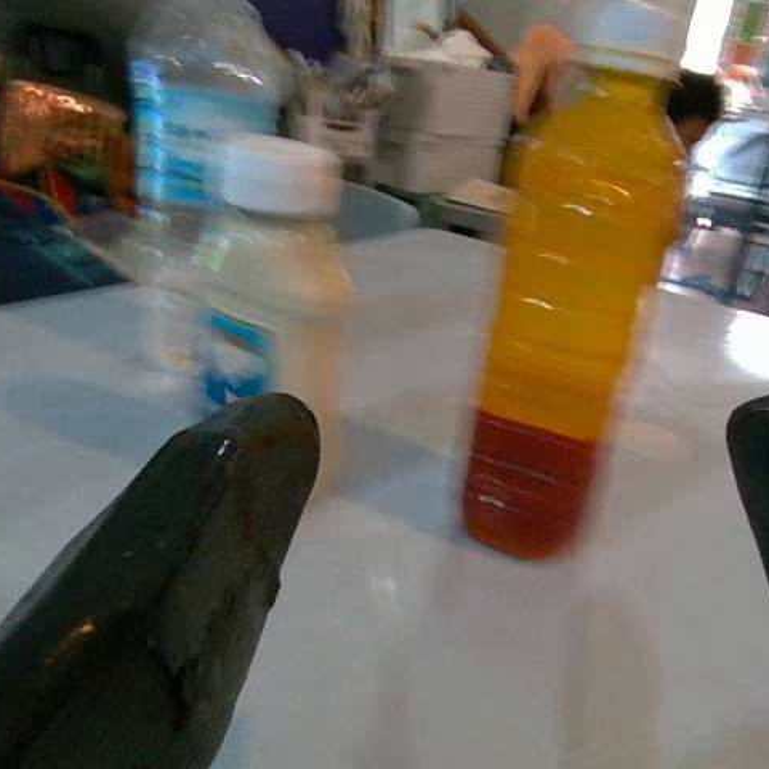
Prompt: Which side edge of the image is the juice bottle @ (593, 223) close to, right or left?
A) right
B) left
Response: A

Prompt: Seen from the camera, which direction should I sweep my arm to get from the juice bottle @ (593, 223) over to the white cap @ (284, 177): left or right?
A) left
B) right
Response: A

